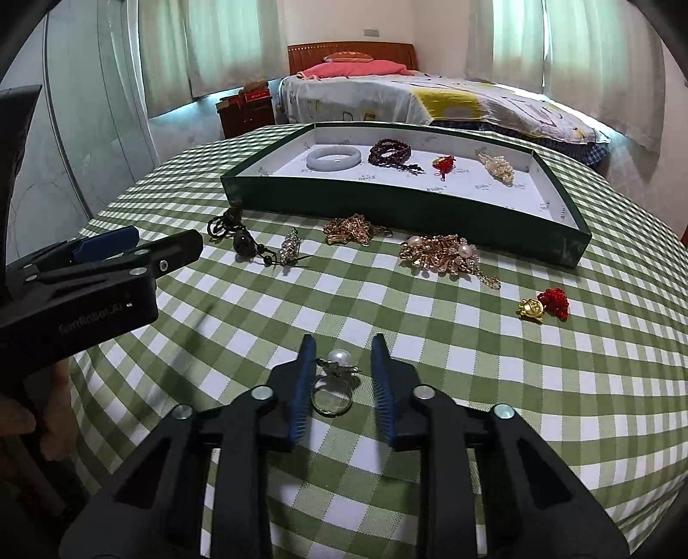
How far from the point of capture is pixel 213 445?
6.1 centimetres

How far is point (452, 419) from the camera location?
2.42 inches

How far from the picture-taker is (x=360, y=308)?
149 millimetres

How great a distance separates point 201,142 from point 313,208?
8.503 feet

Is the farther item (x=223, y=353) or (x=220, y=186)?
(x=220, y=186)

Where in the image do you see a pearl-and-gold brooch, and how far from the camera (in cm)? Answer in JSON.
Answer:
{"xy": [443, 254], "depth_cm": 16.4}

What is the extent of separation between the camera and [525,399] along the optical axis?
0.098 metres

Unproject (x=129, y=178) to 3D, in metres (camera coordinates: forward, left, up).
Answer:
(1.389, 1.603, 0.738)

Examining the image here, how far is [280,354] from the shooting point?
132 millimetres

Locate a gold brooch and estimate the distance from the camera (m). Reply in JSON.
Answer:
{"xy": [355, 230], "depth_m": 0.192}

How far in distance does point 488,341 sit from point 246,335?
134 millimetres

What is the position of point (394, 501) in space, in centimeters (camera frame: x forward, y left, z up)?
(7.5, -2.0, -8.8)

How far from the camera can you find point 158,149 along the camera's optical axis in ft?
6.201

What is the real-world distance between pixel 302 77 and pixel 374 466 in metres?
2.424

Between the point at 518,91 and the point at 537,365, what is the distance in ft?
6.724

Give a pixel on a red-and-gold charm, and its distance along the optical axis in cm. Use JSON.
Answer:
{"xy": [548, 304], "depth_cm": 13.1}

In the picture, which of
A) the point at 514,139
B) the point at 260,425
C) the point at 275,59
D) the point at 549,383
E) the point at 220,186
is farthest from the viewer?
the point at 275,59

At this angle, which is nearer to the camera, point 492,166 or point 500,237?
point 500,237

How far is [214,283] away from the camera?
174mm

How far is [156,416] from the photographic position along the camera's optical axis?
10.2 centimetres

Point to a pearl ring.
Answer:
(333, 387)
